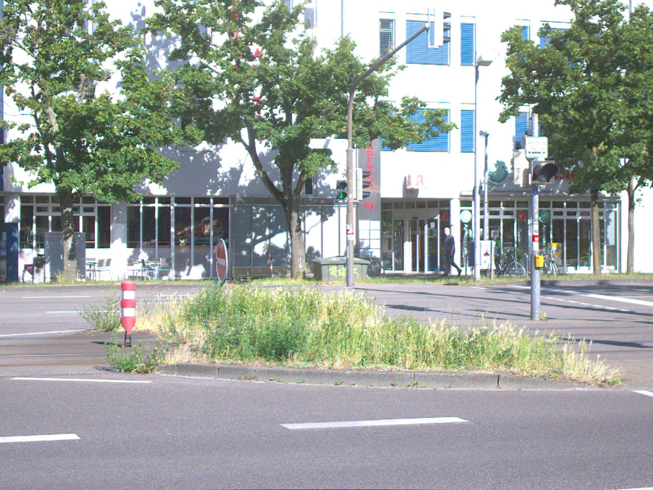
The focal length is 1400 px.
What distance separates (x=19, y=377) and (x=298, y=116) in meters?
37.7

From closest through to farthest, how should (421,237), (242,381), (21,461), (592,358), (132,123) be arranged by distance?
(21,461) → (242,381) → (592,358) → (132,123) → (421,237)

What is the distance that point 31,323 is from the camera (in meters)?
22.1

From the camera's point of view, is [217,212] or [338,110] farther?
[217,212]

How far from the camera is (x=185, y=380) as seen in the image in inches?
531

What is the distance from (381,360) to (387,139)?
38417 mm

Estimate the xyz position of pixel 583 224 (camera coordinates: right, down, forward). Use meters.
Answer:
(10.22, -0.82, 55.82)

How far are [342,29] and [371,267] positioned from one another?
1098 centimetres

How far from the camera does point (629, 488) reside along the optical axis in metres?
8.18

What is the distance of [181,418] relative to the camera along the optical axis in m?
11.1

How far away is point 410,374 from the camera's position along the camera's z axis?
13.1 metres

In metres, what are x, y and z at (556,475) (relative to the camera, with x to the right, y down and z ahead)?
(1.42, 1.41, 8.63)

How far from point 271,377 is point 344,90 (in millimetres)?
33417

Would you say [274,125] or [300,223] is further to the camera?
[300,223]

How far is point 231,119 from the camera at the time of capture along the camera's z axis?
44.3 meters

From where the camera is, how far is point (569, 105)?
40.1 metres

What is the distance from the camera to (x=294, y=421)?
10.8 metres

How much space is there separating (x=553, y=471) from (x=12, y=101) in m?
39.0

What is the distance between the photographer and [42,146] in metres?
39.1

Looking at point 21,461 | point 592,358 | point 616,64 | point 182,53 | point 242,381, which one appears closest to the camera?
point 21,461

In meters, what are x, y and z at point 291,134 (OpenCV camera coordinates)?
(-1.07, -3.39, 43.05)

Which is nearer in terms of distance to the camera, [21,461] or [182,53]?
[21,461]

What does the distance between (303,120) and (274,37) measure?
10.2 feet
